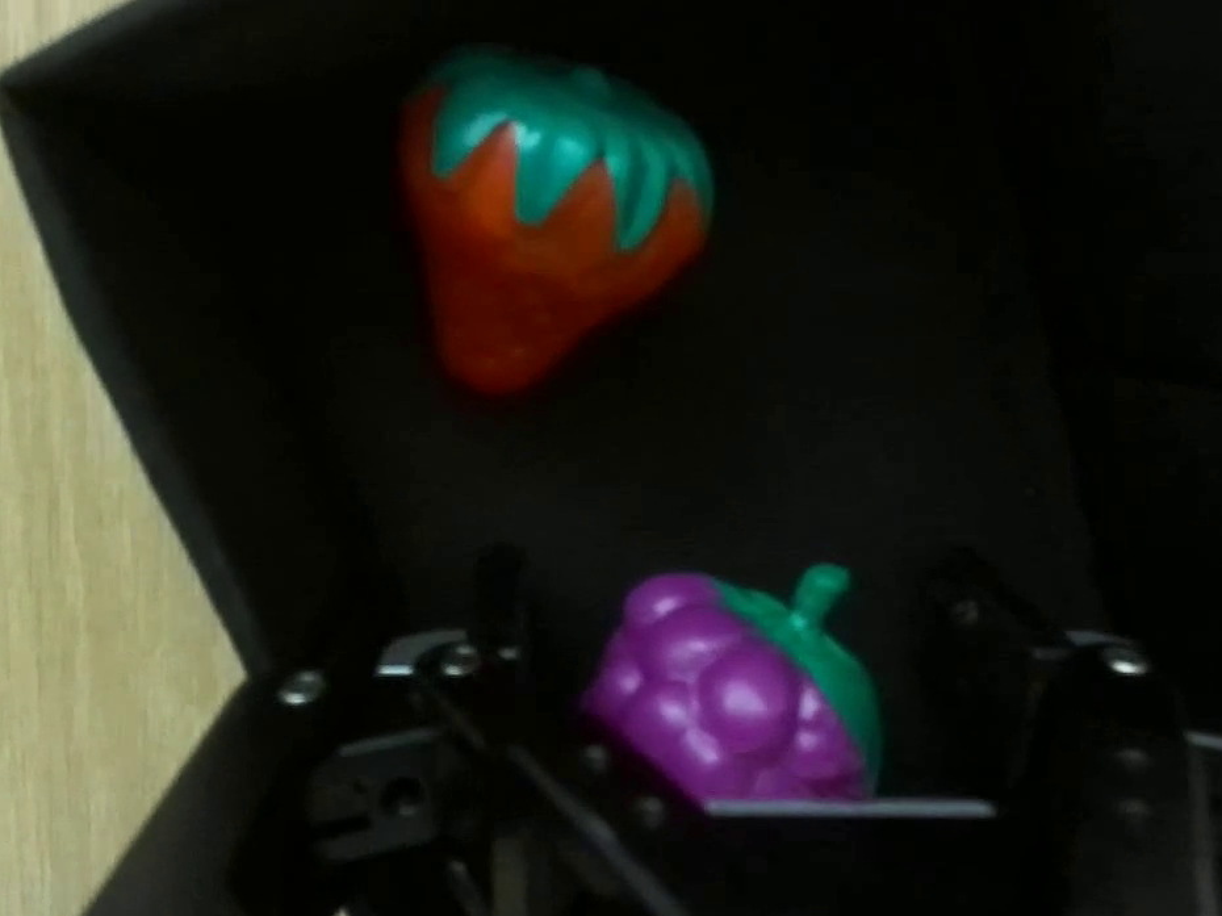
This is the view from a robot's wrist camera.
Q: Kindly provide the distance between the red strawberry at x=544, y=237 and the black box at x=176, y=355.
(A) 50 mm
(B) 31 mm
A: (A)
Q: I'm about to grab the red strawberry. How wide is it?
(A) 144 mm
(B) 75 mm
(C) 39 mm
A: (C)
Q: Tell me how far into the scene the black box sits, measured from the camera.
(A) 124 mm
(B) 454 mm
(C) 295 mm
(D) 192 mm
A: (A)
